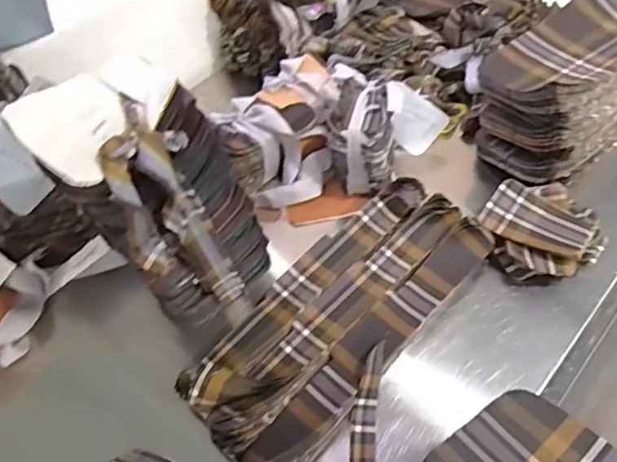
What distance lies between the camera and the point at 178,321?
0.690m

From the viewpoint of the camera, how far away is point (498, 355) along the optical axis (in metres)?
0.615

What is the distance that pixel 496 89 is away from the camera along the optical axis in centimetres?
69.5

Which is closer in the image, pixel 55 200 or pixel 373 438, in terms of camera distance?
pixel 373 438

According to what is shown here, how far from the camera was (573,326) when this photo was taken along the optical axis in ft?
2.028

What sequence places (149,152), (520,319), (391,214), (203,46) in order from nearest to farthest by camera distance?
(149,152) → (520,319) → (391,214) → (203,46)

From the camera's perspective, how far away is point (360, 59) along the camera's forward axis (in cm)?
94.6

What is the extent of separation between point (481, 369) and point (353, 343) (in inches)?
5.62

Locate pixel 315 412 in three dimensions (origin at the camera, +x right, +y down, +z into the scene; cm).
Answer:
(0.9, 19.0, 60.5)

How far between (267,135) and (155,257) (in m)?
0.308

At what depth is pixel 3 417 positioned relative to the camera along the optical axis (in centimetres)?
67.9

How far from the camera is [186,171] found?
1.800ft

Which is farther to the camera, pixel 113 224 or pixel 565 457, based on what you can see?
pixel 113 224

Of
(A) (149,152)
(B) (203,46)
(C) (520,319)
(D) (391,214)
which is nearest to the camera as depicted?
(A) (149,152)

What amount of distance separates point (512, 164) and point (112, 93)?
49.4 centimetres

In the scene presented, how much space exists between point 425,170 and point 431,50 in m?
0.247

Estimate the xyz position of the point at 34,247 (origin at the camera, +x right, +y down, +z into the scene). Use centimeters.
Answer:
(-34.4, 2.0, 76.3)

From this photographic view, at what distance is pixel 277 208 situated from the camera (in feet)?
2.626

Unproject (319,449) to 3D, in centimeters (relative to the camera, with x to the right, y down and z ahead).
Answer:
(1.2, 21.6, 57.2)

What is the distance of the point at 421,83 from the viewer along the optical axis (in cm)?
83.2

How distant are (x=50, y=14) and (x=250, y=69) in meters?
0.316

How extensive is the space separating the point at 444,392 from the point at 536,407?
0.549ft
